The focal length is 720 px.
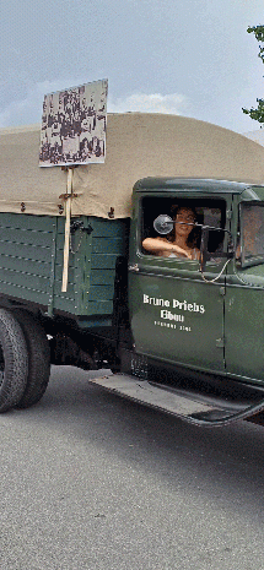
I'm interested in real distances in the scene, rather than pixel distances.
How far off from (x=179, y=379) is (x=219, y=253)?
1105mm

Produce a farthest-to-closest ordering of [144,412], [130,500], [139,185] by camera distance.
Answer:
1. [144,412]
2. [139,185]
3. [130,500]

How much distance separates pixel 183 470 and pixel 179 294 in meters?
1.25

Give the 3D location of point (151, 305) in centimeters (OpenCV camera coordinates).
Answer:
(14, 15, 522)

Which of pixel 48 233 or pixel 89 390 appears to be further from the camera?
pixel 89 390

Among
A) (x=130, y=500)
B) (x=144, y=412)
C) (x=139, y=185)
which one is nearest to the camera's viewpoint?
(x=130, y=500)

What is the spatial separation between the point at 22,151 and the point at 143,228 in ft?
4.82

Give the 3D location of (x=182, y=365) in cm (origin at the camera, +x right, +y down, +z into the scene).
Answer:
(36, 57, 509)

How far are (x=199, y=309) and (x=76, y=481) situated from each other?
55.4 inches

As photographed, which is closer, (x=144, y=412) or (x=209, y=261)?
(x=209, y=261)

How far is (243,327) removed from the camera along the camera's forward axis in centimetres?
458

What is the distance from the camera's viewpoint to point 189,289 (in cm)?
490

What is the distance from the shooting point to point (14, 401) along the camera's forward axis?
6.10 metres

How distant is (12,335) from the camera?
610cm

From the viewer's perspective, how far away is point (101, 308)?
17.7 ft

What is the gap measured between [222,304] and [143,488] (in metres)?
1.32

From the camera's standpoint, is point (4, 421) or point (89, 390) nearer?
point (4, 421)

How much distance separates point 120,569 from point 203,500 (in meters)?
1.07

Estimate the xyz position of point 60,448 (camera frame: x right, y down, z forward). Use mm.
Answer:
(-538, 1234, 5424)

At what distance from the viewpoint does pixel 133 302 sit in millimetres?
5393

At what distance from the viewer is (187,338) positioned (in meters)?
4.97

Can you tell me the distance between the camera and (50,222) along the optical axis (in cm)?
568

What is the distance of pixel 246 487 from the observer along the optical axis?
481 cm
